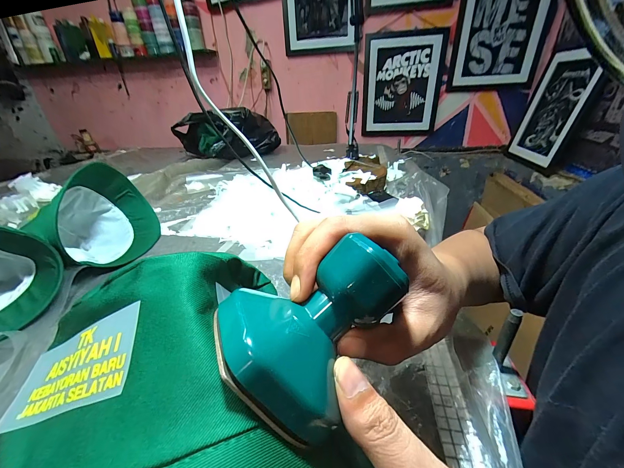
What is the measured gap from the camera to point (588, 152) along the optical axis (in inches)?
41.17

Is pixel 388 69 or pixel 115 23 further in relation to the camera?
pixel 115 23

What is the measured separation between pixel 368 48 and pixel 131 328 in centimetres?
167.6

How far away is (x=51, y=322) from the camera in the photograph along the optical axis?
351mm

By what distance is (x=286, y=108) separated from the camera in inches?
66.67

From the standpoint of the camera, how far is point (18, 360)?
306 millimetres

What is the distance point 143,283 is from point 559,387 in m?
0.29

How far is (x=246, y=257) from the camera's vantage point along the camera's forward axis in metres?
0.48

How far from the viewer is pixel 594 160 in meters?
1.03

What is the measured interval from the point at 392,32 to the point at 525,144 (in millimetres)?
915

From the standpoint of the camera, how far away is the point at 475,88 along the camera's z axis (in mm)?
1450

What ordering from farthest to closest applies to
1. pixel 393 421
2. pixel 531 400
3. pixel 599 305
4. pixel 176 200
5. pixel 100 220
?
pixel 176 200 → pixel 100 220 → pixel 531 400 → pixel 599 305 → pixel 393 421

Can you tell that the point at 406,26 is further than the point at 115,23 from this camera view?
No

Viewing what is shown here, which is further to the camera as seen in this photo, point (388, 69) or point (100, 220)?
point (388, 69)

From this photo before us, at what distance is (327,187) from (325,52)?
133.9cm

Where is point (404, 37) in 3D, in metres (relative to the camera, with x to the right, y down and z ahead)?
(0.500, -1.064, 1.434)

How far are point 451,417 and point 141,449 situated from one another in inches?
9.87

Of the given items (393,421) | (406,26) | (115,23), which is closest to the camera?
(393,421)

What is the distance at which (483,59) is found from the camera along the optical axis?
4.539 feet

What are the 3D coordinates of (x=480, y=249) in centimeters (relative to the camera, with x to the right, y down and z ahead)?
(20.4, 1.8, 32.1)

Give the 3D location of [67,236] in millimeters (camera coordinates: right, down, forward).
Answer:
(-475, 5, 514)

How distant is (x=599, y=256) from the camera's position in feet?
0.70

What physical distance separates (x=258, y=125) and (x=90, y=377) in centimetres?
121.6
